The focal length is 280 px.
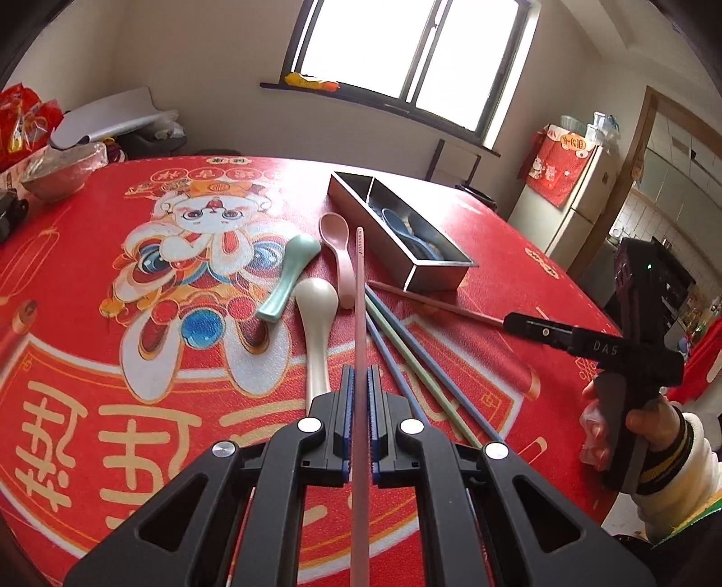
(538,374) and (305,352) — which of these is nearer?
(305,352)

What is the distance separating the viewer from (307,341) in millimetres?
194

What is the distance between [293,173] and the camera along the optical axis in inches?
19.83

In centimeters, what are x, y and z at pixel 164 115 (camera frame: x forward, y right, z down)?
(68.9, -74.9, -71.2)

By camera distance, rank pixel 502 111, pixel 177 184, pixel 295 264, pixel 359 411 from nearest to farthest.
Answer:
pixel 359 411 < pixel 295 264 < pixel 177 184 < pixel 502 111

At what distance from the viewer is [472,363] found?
23.1 centimetres

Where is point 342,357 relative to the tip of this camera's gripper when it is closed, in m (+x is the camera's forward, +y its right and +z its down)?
(0.069, -0.012, 0.007)

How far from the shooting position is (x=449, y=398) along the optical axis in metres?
0.195

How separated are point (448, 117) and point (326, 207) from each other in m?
1.621

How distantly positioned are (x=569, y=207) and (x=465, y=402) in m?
1.876

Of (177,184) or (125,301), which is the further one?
(177,184)

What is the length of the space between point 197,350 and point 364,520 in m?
0.153

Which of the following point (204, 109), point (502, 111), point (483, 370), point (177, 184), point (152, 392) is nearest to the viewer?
point (152, 392)

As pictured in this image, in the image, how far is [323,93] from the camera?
1.022 meters

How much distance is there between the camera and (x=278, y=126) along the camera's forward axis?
107.1 cm

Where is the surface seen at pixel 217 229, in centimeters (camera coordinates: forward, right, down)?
(28.4, -16.2, -8.2)

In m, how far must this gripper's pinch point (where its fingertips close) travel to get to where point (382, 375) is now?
0.073

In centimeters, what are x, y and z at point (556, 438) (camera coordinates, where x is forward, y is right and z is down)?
(18.1, 17.9, 12.5)

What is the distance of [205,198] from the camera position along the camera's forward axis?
33.6 cm

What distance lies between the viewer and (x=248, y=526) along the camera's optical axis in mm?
37

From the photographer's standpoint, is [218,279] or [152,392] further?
[218,279]

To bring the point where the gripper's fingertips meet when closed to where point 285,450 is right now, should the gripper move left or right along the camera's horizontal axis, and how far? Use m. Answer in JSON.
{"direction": "left", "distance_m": 0.018}

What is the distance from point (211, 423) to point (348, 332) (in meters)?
0.126

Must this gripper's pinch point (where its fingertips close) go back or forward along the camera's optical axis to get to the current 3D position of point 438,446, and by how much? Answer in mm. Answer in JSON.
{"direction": "back", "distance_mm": 67}

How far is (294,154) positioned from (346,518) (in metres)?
1.399

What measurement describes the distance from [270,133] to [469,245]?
1107 millimetres

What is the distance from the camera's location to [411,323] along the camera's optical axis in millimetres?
251
